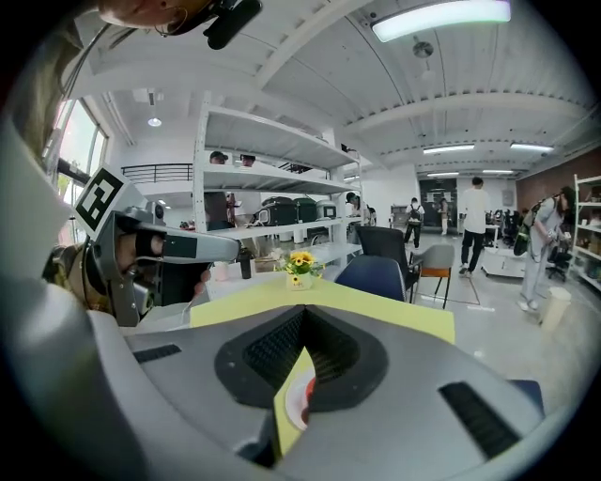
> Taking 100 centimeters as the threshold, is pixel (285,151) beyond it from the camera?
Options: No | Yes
Yes
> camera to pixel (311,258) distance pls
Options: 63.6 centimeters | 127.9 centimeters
63.6 centimeters
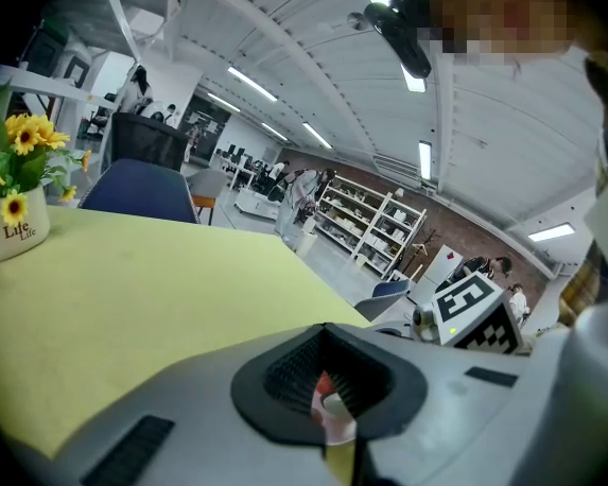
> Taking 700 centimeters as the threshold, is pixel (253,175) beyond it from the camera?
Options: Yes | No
No
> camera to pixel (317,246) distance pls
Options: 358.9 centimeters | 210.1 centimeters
358.9 centimeters
